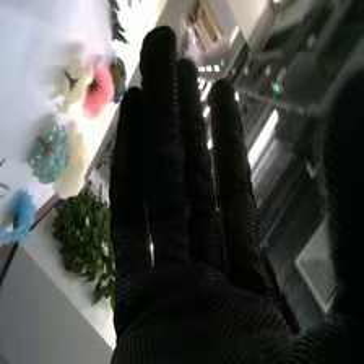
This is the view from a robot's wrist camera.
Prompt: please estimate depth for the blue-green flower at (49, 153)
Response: Approximately 0.234 m

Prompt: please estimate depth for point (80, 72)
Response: Approximately 0.240 m

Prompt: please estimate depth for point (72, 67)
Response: Approximately 0.221 m

